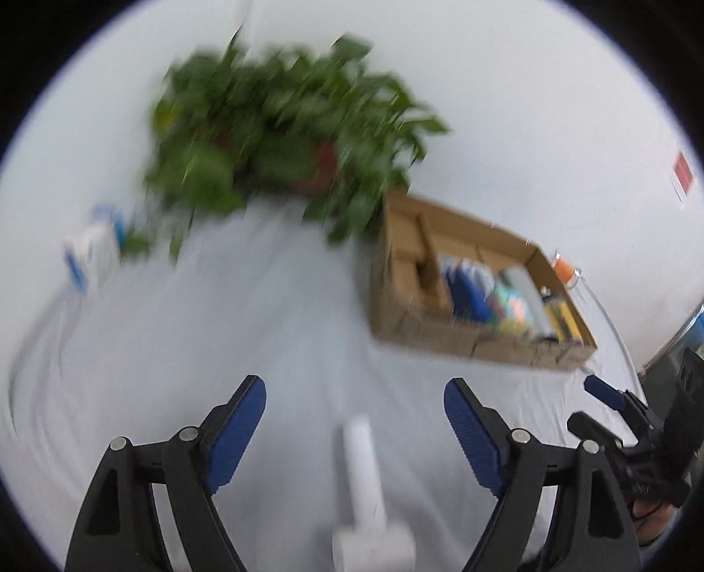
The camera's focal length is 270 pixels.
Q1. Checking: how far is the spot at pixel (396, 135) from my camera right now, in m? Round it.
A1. Roughly 0.45 m from the viewpoint.

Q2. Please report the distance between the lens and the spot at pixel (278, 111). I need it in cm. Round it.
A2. Close to 36 cm.

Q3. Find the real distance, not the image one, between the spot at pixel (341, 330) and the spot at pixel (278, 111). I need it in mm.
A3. Best guess: 368 mm.

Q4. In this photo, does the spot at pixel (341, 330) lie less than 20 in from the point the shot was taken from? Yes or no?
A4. Yes.

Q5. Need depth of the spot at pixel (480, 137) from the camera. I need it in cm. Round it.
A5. The spot at pixel (480, 137) sits about 55 cm away.

